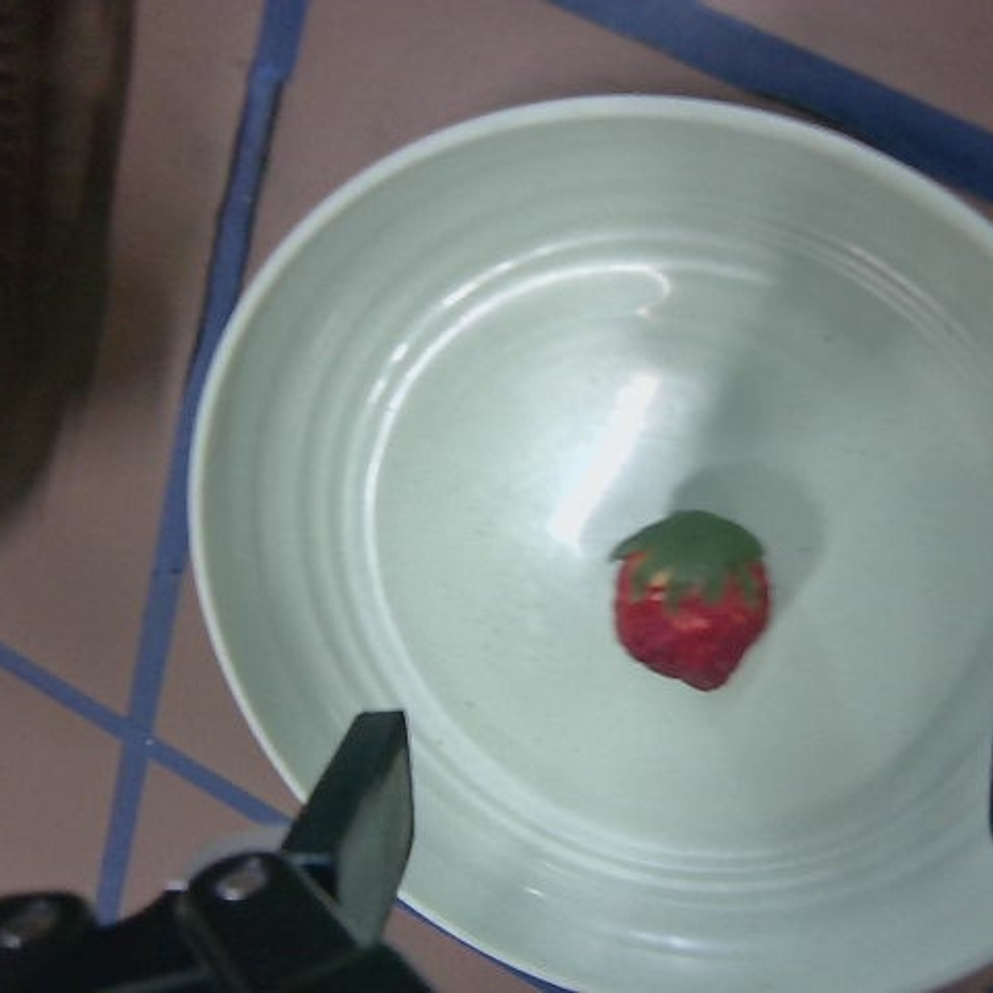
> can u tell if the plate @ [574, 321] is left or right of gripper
Left.
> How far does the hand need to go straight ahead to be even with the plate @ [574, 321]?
About 4.1 cm along the axis.
